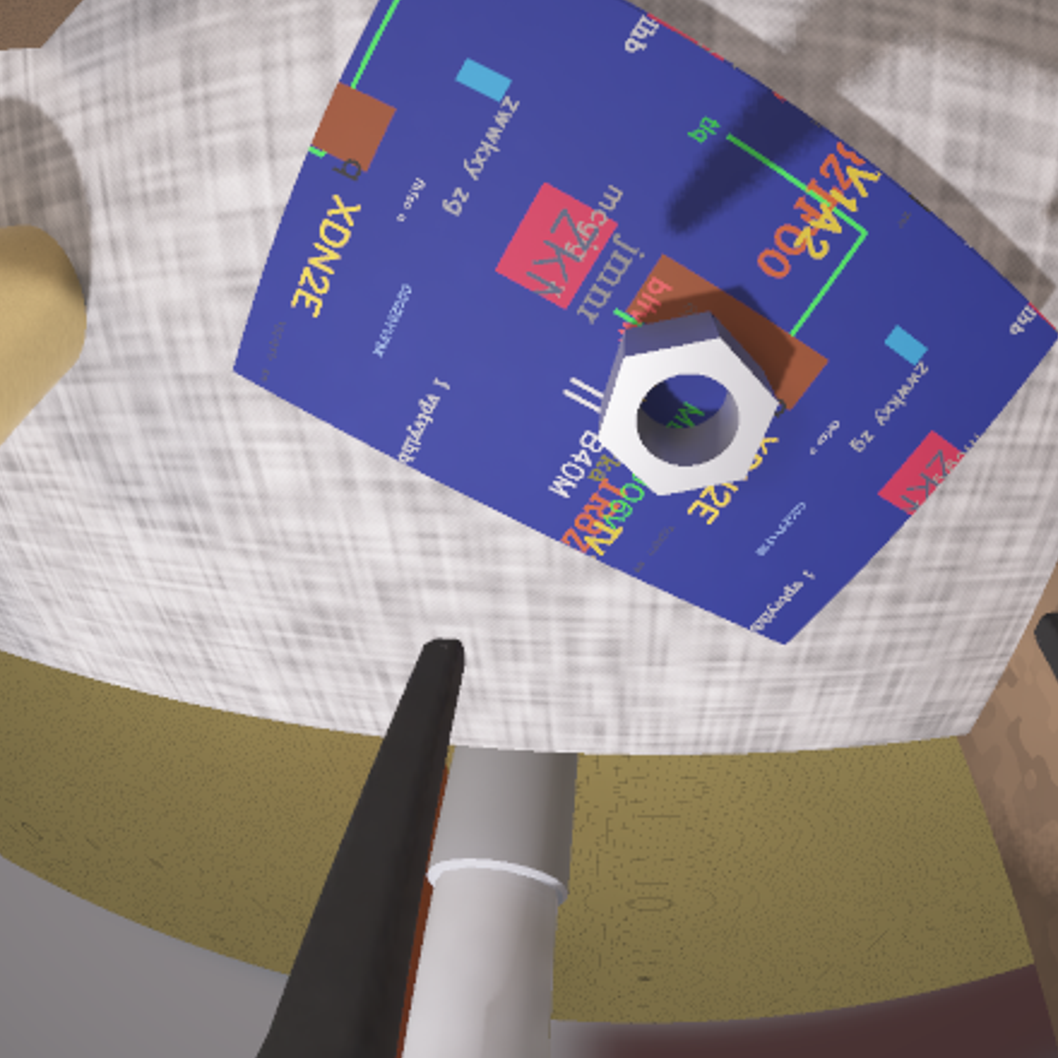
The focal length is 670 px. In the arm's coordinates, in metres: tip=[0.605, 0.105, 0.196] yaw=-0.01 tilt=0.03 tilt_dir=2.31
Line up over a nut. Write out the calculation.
Nut: pixel (700, 443)
Going straight down, the gripper lands at: (706, 364)
Offset right in the picture ≈ -0.001 m
Offset up in the picture ≈ -0.018 m
Picture right, in the arm's axes = (cos(yaw), sin(yaw)) = (cos(-0.01), sin(-0.01)) = (1.000, -0.010)
Picture up, in the arm's axes = (-sin(yaw), cos(yaw)) = (0.010, 1.000)
Move = offset right × picture right + offset up × picture up = -0.001 × (1.000, -0.010) + (-0.018) × (0.010, 1.000) = (-0.001, -0.018) m
Target = tip + move = (0.605, 0.105) + (-0.001, -0.018) = (0.604, 0.087) m
Length of the move = √((-0.001)² + (-0.018)²) = 0.018 m
Lined up before the move (within 0.02 m)? 0.018 < 0.02, so yes
